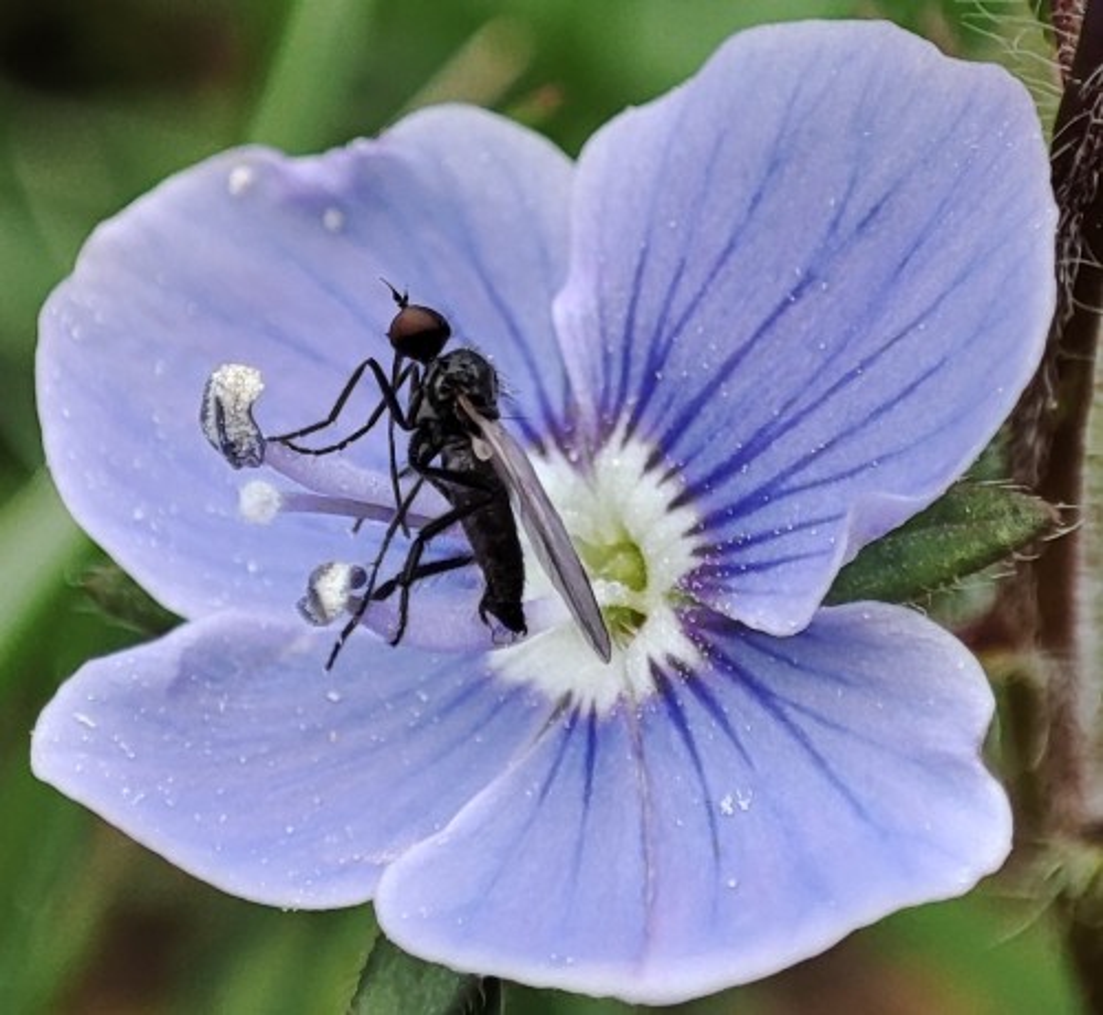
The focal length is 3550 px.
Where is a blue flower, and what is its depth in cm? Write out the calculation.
Pixel: (669, 464)
Edge pixels: (122, 826), (1040, 182)
Size in pixels = √((1040 − 122)² + (826 − 182)²) = 1121 px
Real size ≈ 1.1 cm
Distance from the camera = focal length × real size ÷ size in pixels = 3550 × 1.1 ÷ 1121 = 3.5 cm
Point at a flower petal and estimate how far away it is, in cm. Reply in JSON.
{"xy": [722, 817], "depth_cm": 3.3}
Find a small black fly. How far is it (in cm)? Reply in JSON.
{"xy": [464, 482], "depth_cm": 3.3}
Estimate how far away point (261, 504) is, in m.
0.035
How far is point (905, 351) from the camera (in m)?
0.034
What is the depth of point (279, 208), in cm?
3.7
